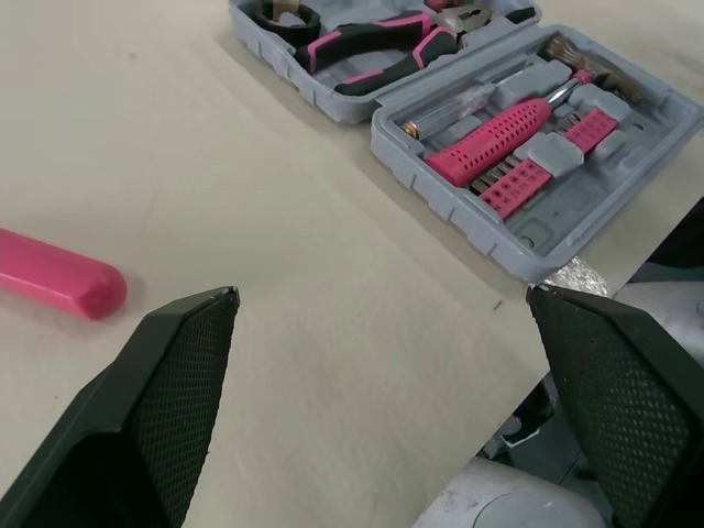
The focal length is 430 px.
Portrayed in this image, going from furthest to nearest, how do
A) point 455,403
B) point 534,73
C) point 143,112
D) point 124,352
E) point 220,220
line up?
point 534,73
point 143,112
point 220,220
point 455,403
point 124,352

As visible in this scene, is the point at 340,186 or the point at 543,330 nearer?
the point at 543,330

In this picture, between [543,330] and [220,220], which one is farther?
[220,220]

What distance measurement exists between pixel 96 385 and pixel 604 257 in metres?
0.228

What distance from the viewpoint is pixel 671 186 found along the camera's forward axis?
0.825ft

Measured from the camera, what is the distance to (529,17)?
302 millimetres

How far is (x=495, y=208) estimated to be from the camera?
0.663 feet

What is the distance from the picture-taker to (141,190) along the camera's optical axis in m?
0.203

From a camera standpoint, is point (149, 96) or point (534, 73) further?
point (534, 73)

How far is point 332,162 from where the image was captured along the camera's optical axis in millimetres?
228

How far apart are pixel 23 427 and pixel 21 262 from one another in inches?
2.25

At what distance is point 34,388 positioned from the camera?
0.151 m

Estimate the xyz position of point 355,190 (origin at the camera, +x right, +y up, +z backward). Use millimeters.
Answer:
(5, 38, -220)

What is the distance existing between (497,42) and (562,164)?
4.40 inches

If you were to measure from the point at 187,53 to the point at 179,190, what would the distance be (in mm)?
111

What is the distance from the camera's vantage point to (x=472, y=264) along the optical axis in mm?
203

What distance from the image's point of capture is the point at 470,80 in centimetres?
25.5

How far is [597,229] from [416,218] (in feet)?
0.278

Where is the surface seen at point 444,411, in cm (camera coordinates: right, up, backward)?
(3.8, -5.6, -16.5)

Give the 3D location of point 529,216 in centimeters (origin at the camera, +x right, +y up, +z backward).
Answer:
(9.1, 2.4, -21.1)

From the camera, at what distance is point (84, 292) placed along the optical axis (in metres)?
0.156

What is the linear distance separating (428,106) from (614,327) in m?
0.196

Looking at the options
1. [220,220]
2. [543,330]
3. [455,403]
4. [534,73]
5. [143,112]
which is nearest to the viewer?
[543,330]
